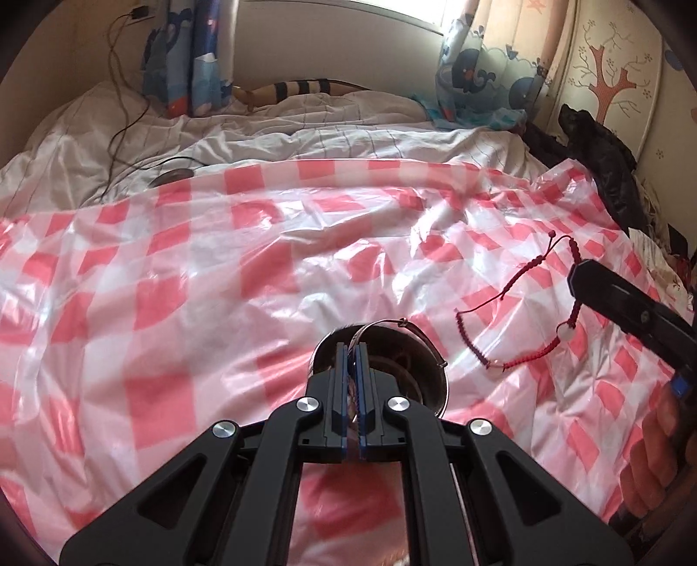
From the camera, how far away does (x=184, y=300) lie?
200 millimetres

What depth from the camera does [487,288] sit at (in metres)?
0.297

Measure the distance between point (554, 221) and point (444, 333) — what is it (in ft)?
1.691

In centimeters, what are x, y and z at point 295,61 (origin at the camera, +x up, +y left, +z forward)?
(72.3, 16.4, 63.8)

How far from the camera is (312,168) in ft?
1.274

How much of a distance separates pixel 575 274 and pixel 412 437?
0.094m

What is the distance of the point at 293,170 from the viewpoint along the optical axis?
380 mm

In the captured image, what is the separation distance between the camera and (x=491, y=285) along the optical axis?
299 mm

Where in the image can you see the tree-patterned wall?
(610, 73)

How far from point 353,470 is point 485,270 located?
28.9 centimetres

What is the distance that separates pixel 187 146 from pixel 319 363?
22.06 inches

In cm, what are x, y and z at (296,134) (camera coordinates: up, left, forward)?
(33.5, 11.0, 52.8)

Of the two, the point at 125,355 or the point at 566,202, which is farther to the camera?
the point at 566,202

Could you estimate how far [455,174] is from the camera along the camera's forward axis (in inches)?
18.08

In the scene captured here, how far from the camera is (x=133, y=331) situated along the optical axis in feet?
0.564

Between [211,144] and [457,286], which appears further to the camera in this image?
[211,144]

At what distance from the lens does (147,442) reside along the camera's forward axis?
0.121 meters

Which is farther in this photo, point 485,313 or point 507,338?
point 485,313
